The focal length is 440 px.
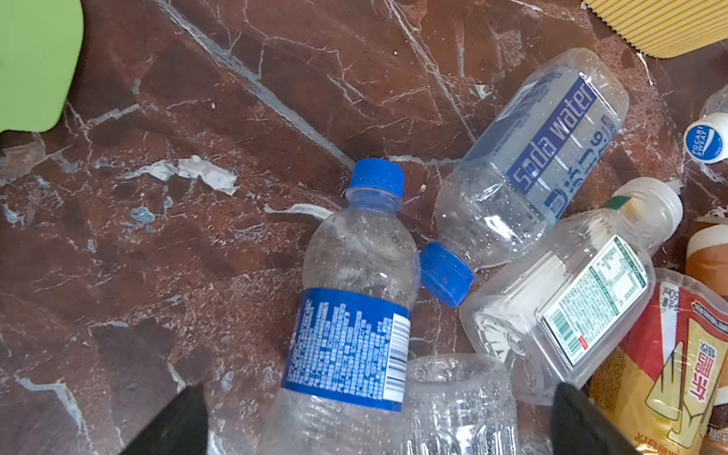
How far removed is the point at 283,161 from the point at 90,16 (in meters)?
0.12

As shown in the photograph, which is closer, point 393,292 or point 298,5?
point 393,292

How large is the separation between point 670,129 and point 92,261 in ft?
1.33

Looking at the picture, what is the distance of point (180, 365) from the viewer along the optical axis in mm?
238

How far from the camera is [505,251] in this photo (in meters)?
0.24

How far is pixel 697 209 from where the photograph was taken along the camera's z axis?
13.56 inches

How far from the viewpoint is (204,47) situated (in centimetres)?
24.6

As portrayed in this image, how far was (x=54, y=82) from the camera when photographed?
21.8cm

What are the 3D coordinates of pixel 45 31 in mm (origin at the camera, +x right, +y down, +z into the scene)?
(-161, -93, 219)

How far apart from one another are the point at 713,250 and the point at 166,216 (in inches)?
13.42

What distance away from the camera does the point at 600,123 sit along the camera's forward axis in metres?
0.25

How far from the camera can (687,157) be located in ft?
1.13

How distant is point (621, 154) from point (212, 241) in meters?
0.29

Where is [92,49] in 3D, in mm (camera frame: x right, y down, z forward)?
(-144, -89, 231)

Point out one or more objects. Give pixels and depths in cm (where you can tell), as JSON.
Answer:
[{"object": "blue-labelled bottle", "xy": [342, 348], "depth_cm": 20.1}, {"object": "ribbed clear bottle", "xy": [460, 444]}]

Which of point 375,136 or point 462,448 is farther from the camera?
point 375,136

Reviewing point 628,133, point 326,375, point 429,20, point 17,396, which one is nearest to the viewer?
point 326,375

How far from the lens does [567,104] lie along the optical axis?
0.24 m
